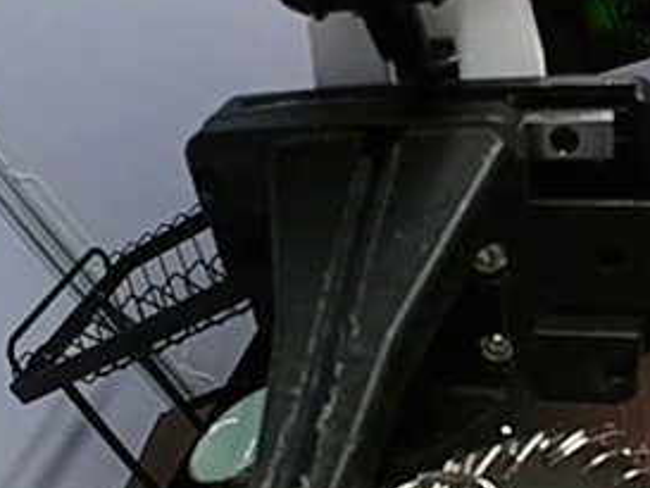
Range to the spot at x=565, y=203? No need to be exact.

Roughly 6 in.

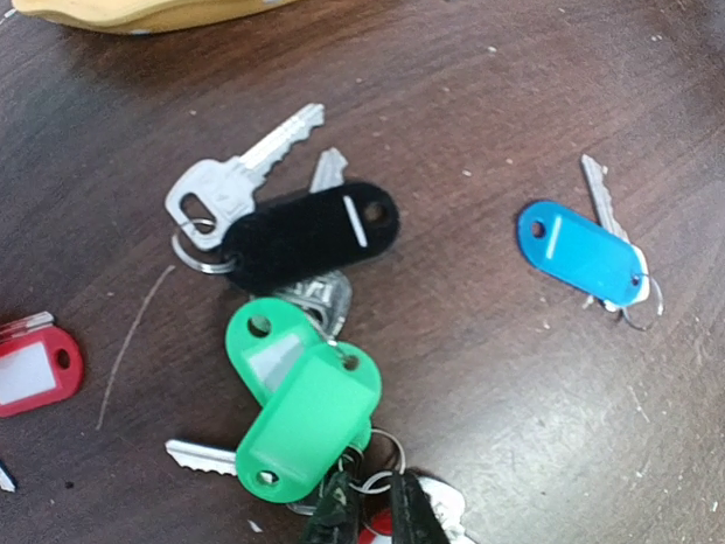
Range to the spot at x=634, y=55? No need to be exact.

Roughly 5 in.

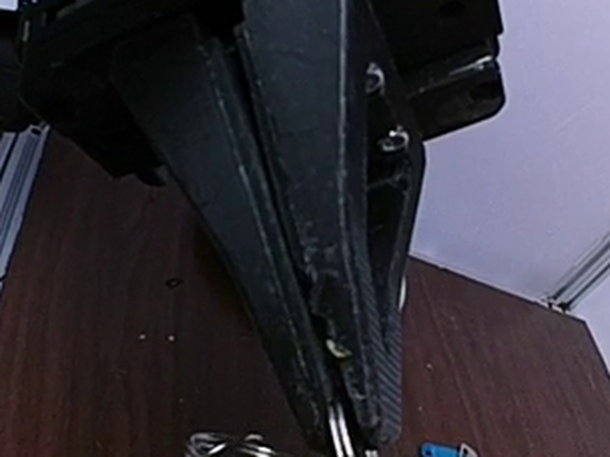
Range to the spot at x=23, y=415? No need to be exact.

Roughly 14 in.

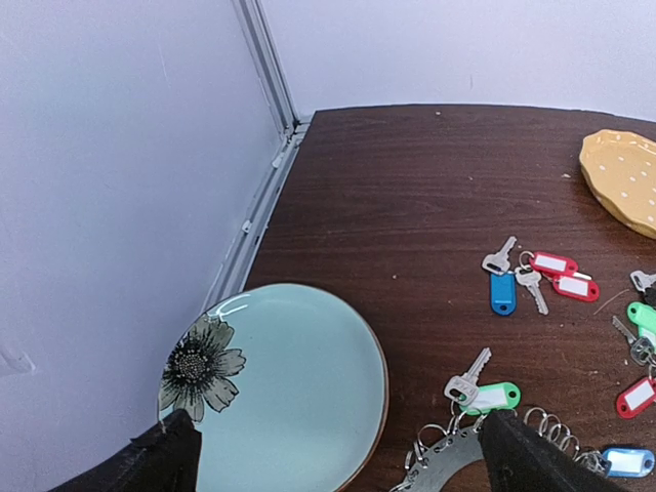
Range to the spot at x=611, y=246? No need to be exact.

Roughly 11 in.

